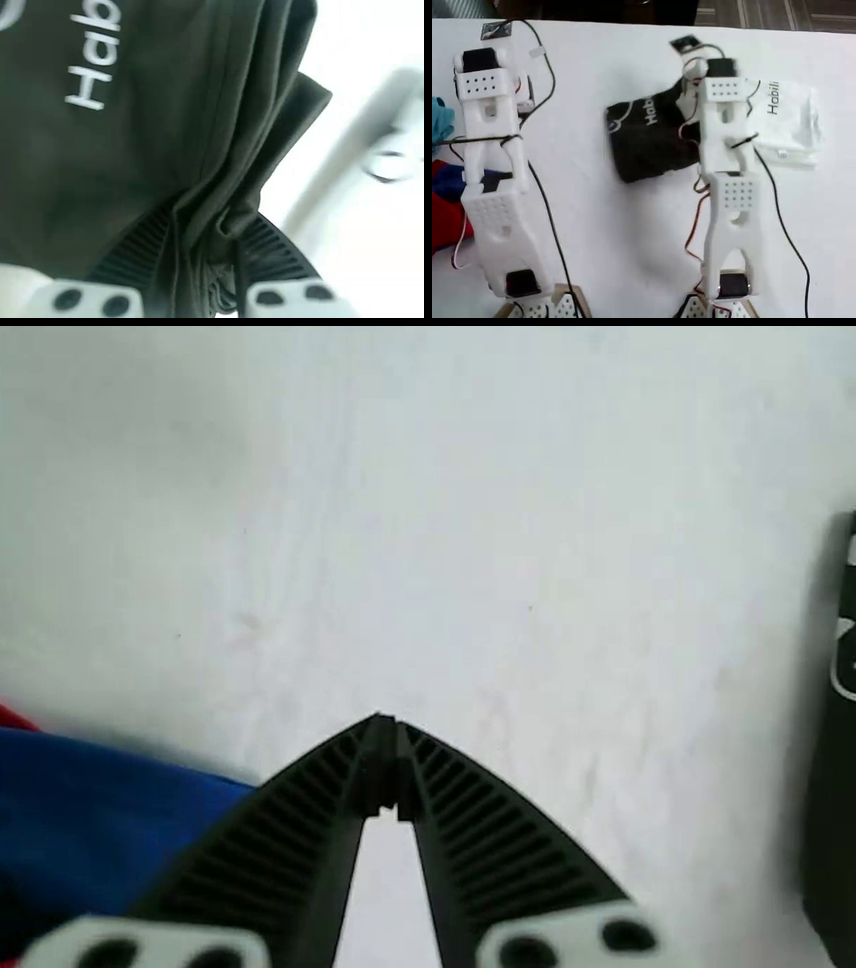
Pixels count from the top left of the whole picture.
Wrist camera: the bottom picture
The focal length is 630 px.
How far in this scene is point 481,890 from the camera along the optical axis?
8.7cm

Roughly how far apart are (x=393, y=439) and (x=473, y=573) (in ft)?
0.153

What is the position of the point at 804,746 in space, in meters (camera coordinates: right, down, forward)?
(0.128, 0.034, 0.216)

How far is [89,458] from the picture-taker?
0.188m

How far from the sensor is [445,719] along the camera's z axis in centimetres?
21.2

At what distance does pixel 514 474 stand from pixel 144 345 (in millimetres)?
113

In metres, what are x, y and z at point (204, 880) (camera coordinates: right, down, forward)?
(-0.030, 0.032, 0.086)

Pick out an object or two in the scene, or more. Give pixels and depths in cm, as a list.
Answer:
- blue shirt (91,814): 20.7 cm

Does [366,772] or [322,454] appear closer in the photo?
[366,772]

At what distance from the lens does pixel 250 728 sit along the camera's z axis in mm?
211

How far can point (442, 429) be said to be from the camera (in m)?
0.188

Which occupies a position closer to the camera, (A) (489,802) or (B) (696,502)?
(A) (489,802)

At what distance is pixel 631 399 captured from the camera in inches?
7.36

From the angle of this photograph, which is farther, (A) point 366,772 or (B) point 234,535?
(B) point 234,535

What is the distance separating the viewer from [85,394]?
184 millimetres

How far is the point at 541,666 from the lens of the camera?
0.207m

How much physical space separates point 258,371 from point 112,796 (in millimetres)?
141

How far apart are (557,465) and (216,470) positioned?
0.102 m
